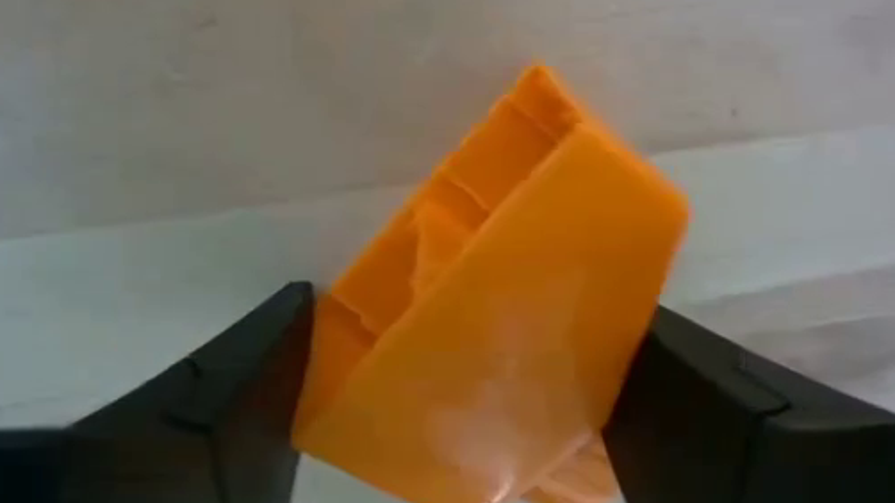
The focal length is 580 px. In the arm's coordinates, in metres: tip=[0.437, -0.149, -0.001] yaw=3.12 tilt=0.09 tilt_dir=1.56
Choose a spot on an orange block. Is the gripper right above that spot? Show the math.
Orange block: pixel (492, 323)
Spot straight below the gripper: (456, 310)
Gap right in the image ≈ 0.003 m
Gap up in the image ≈ 0.013 m, ignoring height (the point only appears below the landing spot because of the viewpoint)
Image right, in the arm's axes = (cos(yaw), sin(yaw)) = (cos(3.12), sin(3.12)) = (-1.000, 0.022)
Image up, in the arm's axes = (-sin(yaw), cos(yaw)) = (-0.022, -1.000)
Move = gap right * image right + gap up * image up = 0.003 * (-1.000, 0.022) + 0.013 * (-0.022, -1.000) = (-0.003, -0.013) m
New position = tip + move = (0.437, -0.149) + (-0.003, -0.013) = (0.434, -0.162) m
Length of the move = sqrt((-0.003)^2 + (-0.013)^2) = 0.013 m
Lined up (within 0.02 m)? 0.013 < 0.02, so yes
